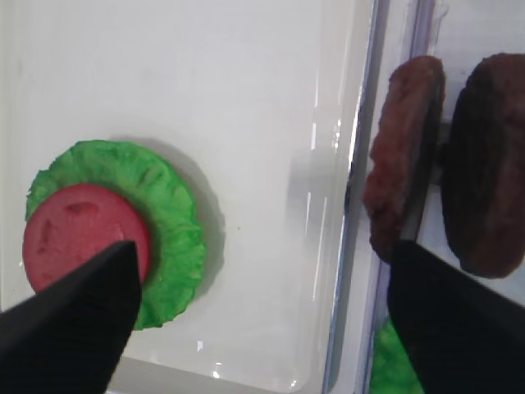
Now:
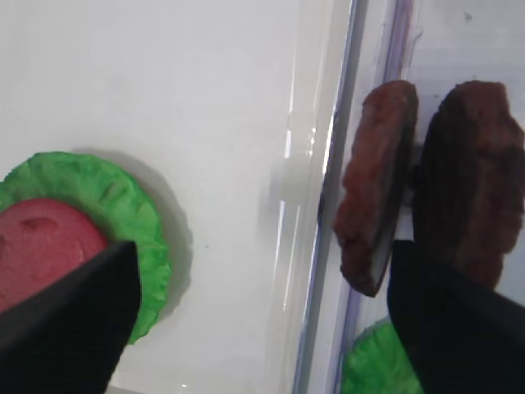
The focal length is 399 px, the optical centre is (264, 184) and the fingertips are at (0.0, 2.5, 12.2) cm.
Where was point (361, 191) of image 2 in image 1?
[389, 163]
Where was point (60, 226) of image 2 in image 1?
[101, 210]
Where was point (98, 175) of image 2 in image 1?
[136, 161]
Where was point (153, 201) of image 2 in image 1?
[187, 185]
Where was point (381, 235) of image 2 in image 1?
[410, 208]
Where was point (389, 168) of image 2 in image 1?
[416, 140]
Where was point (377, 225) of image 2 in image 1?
[406, 195]
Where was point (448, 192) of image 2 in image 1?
[476, 163]
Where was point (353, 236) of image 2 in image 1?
[382, 207]
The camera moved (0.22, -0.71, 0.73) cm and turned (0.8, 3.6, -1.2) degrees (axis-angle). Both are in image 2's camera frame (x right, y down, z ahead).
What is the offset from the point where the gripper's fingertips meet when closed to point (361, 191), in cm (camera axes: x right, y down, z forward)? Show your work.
In image 1: (389, 163)
Lens distortion: small
Without the rotation = (389, 163) rotated by (-0.8, -3.6, 1.2) degrees = (362, 171)
Parallax in y = 171 - 191 = -20 px
Pixels from centre = 171 - 184 = -13 px
Depth = (focal length * move down - pixels from centre * move ahead) / parallax = (399 * (-0.71) - (-13) * 0.73) / (-20) = (-283.29 - (-9.49)) / (-20) = -273.8 / (-20) = 13.7 cm
Right of the camera = (x - centre x) * depth / focal length = (361 - 264) * 13.7 / 399 = 3.3 cm
Down from the camera = (y - centre y) * depth / focal length = (191 - 184) * 13.7 / 399 = 0.2 cm
Offset = (right, down, depth) - fingertips = (3.3, 0.2, 13.7) - (0.0, 2.5, 12.2) = (3.3, -2.3, 1.5) cm
Would the fingertips close on that exact spot? no
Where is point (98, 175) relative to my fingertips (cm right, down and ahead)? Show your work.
In image 1: (136, 161)
Lens distortion: small
Without the rotation = (136, 161) rotated by (-0.8, -3.6, 1.2) degrees = (108, 163)
Parallax in y = 163 - 175 = -12 px
Pixels from centre = 163 - 184 = -21 px
Depth = (focal length * move down - pixels from centre * move ahead) / parallax = (399 * (-0.71) - (-21) * 0.73) / (-12) = (-283.29 - (-15.33)) / (-12) = -267.96 / (-12) = 22.3 cm
Right of the camera = (x - centre x) * depth / focal length = (98 - 264) * 22.3 / 399 = -9.3 cm
Down from the camera = (y - centre y) * depth / focal length = (175 - 184) * 22.3 / 399 = -0.5 cm
Offset = (right, down, depth) - fingertips = (-9.3, -0.5, 22.3) - (0.0, 2.5, 12.2) = (-9.3, -3.0, 10.1) cm
Would the fingertips close on that exact spot? no
